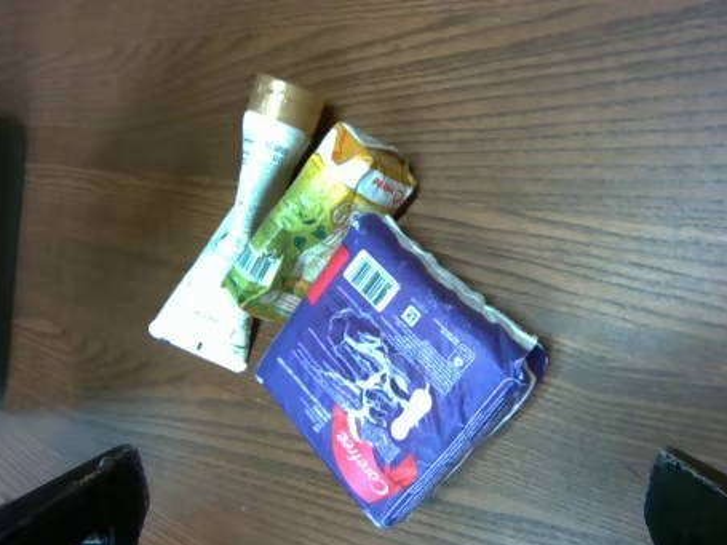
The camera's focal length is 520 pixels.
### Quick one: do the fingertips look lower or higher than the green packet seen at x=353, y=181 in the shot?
lower

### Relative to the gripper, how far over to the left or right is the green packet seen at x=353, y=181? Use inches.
1 to the left

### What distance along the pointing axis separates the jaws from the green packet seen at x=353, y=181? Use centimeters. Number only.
22

